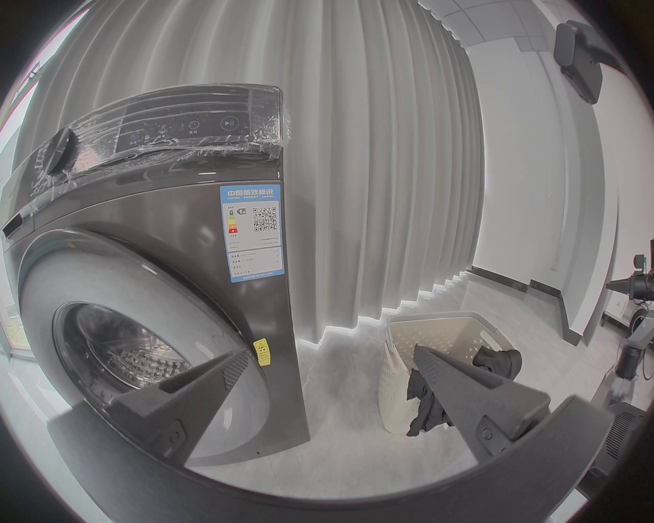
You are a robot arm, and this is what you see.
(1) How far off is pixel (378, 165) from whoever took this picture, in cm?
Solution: 79 centimetres
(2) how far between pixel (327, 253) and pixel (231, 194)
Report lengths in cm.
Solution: 67 centimetres
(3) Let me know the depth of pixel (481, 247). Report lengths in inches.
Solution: 65 inches
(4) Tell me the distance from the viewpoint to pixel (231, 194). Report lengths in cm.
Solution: 17 centimetres
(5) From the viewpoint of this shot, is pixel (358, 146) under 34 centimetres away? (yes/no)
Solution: no
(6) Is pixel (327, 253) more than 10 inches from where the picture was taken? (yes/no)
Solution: yes
